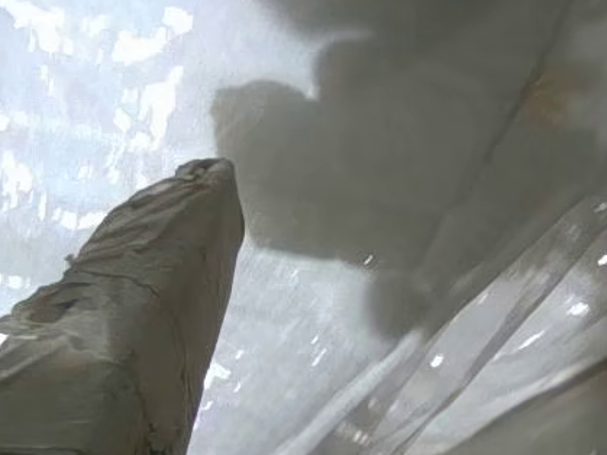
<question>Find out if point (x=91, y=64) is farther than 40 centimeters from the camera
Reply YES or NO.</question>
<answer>NO</answer>
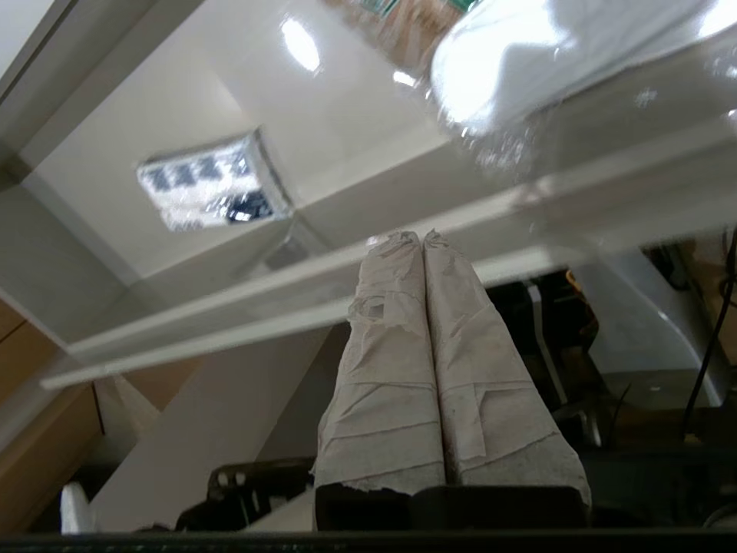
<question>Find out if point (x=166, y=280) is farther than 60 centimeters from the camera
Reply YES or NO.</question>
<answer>YES</answer>
